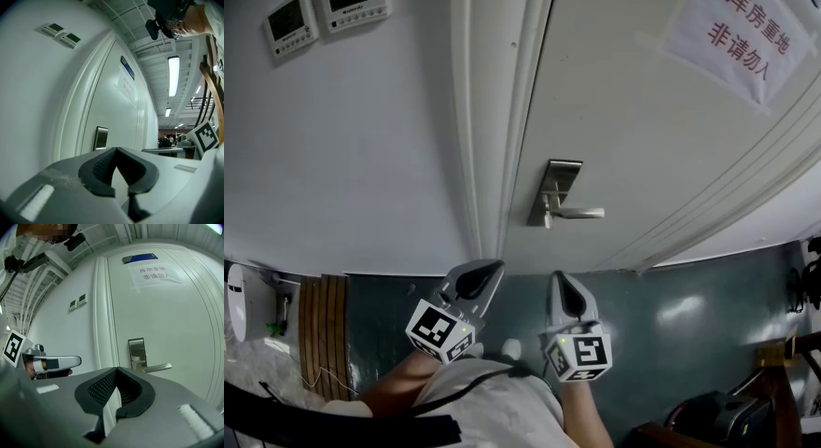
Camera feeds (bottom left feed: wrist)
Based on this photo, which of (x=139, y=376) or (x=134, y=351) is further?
(x=134, y=351)

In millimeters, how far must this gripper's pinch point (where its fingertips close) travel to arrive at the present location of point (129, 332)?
223

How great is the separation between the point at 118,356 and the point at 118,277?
0.497 metres

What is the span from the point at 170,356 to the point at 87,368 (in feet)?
1.479

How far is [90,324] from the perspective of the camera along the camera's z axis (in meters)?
0.392

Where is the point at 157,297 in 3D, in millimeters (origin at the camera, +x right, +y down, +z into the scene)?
(224, -194, 256)

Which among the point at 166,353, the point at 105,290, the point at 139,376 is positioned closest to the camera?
the point at 139,376

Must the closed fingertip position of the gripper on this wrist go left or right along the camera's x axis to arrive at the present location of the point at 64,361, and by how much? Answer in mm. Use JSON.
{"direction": "left", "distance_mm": 97}

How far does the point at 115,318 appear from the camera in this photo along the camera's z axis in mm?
338

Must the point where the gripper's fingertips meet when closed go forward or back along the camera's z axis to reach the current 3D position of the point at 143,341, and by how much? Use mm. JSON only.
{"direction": "forward", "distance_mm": 165}

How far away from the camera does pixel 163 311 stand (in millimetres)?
244

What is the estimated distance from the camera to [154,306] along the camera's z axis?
26.3 cm

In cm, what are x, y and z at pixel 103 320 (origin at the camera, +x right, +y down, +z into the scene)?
(-4.6, -8.3, 34.9)

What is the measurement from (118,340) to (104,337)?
0.234ft

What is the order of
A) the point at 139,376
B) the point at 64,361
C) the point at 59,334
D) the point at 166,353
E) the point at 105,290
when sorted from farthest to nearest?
the point at 59,334 → the point at 105,290 → the point at 166,353 → the point at 64,361 → the point at 139,376

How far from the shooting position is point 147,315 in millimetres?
274

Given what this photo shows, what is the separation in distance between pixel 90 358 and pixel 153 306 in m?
0.435

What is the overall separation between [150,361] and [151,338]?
0.099 m

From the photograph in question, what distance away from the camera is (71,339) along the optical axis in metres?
0.453

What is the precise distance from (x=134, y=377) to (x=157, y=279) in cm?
47.3

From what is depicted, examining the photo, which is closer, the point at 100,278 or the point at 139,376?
the point at 139,376

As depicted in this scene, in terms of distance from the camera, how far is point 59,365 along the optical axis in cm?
10.5

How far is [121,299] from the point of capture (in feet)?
1.094

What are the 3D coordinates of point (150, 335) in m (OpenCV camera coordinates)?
(0.168, -0.001, 0.264)

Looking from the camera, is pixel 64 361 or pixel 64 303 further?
pixel 64 303

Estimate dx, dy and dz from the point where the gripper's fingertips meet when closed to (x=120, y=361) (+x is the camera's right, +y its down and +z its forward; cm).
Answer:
(4.1, 7.2, 19.9)

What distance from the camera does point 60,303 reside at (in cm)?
61.0
